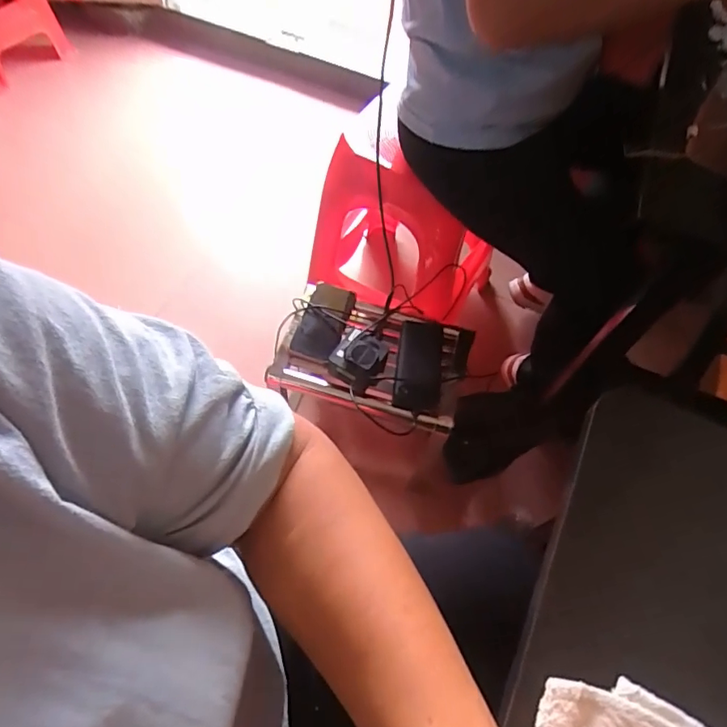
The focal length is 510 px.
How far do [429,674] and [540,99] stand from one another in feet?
2.363

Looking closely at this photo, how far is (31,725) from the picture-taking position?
16.2 centimetres

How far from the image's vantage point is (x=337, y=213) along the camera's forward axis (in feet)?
3.362

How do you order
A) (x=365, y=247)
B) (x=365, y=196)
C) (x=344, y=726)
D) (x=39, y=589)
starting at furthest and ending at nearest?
(x=365, y=247) → (x=365, y=196) → (x=344, y=726) → (x=39, y=589)

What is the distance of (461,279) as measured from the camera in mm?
999

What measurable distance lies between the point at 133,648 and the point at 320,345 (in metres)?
0.686

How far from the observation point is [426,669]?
233mm

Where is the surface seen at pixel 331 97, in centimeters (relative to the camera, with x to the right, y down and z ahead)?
(-10.9, -88.8, 170.7)

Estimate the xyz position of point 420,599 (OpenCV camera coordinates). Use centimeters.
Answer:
(2.8, 11.9, 26.0)

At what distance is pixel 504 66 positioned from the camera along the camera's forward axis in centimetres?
64.7

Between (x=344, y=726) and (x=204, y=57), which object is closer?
(x=344, y=726)

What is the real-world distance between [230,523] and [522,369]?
92.9 cm

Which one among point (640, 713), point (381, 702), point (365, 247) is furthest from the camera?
point (365, 247)

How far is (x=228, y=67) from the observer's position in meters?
1.771

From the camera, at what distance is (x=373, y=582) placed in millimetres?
254

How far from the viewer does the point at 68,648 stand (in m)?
0.177

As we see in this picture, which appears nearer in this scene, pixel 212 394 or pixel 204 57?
pixel 212 394

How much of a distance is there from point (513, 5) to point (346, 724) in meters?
0.695

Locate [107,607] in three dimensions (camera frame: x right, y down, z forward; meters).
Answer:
(-0.096, 0.091, 0.192)

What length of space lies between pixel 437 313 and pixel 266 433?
77.7 cm

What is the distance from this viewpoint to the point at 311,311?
2.911 feet

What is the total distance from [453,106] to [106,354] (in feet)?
2.172
